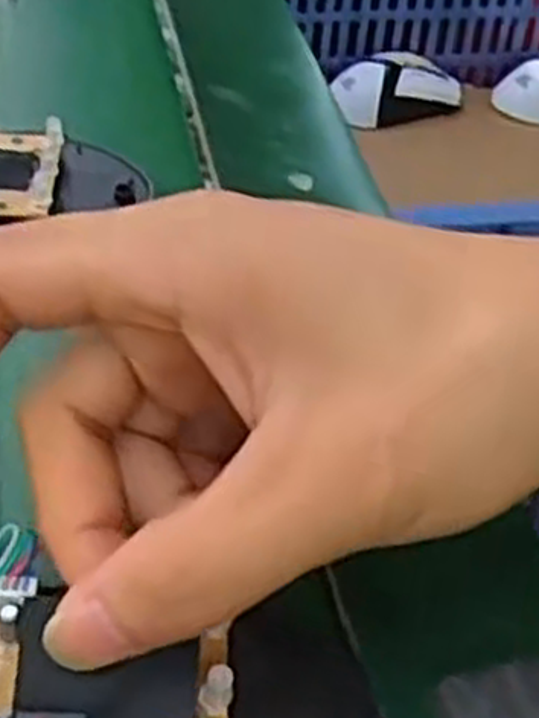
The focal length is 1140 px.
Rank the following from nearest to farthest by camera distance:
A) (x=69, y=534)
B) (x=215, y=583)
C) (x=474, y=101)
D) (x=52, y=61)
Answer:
(x=215, y=583) → (x=69, y=534) → (x=52, y=61) → (x=474, y=101)

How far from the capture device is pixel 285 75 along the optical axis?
1.363 ft

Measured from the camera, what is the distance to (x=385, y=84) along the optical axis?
0.935 meters

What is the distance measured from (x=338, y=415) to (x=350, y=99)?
0.765m

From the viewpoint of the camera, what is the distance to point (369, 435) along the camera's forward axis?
0.653ft

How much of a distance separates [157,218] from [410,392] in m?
0.056

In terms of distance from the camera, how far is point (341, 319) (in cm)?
20.2

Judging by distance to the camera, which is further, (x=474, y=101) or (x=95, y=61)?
(x=474, y=101)

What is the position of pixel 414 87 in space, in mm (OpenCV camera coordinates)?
(117, -218, 936)

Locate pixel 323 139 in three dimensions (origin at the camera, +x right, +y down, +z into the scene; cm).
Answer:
(1.8, -7.3, 38.8)

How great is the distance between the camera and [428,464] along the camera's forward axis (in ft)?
0.655

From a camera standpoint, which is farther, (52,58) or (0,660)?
(52,58)

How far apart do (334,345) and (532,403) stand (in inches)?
1.42

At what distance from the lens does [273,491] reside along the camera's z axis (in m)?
0.200

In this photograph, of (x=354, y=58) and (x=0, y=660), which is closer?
(x=0, y=660)

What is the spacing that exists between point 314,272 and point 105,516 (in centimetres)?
6.5

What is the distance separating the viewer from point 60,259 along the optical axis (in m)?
0.212

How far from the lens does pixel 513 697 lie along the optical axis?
0.726ft

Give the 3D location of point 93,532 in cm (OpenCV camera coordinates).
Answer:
(-3.5, 3.4, 22.3)

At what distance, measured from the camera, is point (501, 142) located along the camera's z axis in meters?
0.943

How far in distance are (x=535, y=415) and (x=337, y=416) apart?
0.035m

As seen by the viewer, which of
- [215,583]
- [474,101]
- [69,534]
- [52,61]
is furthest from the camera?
[474,101]
